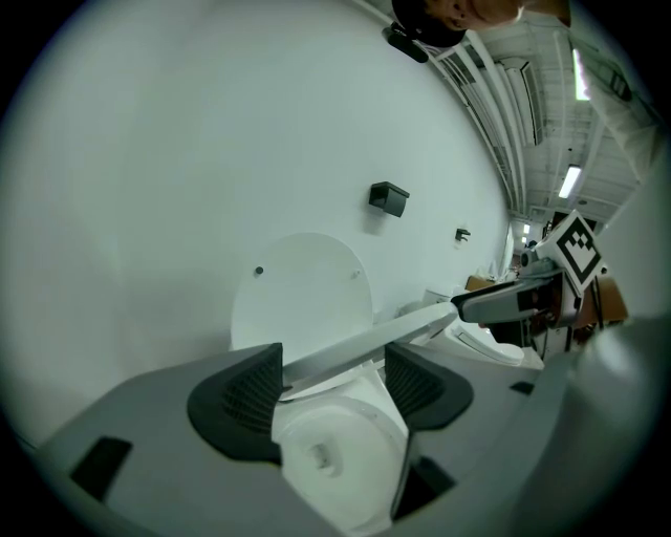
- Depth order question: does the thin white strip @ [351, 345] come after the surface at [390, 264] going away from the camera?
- No.
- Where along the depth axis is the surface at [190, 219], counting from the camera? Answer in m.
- It's about 0.417 meters away.
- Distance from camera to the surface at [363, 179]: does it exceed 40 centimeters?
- Yes.
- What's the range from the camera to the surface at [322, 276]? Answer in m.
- Around 0.384 meters.
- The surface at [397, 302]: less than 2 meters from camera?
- Yes.
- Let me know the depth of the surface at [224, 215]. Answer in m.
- Approximately 0.474 meters.
